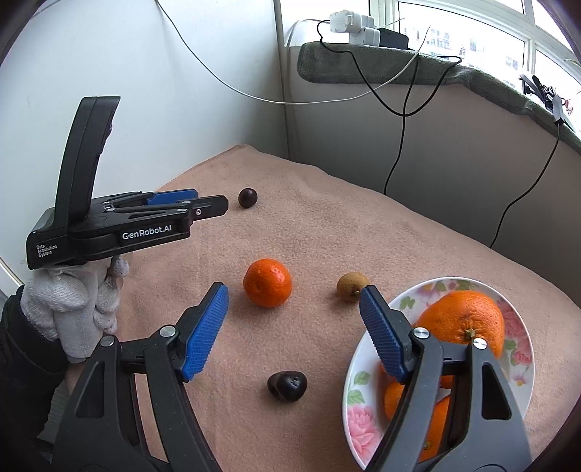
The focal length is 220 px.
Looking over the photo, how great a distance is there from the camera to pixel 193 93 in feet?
0.926

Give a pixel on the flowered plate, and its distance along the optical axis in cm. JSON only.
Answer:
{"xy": [358, 399], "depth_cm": 10.5}

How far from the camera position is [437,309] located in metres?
0.121

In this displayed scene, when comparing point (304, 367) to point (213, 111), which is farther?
point (213, 111)

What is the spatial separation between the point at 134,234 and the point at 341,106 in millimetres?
397

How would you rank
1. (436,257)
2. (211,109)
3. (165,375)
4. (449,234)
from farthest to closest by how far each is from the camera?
1. (211,109)
2. (449,234)
3. (436,257)
4. (165,375)

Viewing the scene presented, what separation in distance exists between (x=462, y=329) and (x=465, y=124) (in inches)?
12.10

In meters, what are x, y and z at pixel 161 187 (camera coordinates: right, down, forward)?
(-0.214, -0.069, 0.318)

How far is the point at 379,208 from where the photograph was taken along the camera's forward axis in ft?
0.844

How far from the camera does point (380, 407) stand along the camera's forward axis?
0.106 m

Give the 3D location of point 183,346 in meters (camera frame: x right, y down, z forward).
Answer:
(-0.039, 0.042, 0.066)

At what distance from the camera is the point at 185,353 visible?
64 mm

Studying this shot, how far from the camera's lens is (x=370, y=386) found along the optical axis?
11.4cm

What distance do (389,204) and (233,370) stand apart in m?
0.250

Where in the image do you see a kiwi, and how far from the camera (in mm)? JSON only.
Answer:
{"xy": [350, 287], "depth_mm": 171}

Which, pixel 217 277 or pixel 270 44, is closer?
pixel 217 277

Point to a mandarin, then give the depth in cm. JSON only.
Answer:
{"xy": [268, 282], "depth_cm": 16.8}

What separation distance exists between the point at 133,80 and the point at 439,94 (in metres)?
0.442

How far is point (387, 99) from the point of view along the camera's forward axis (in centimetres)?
30.1

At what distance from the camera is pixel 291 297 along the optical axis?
191 mm
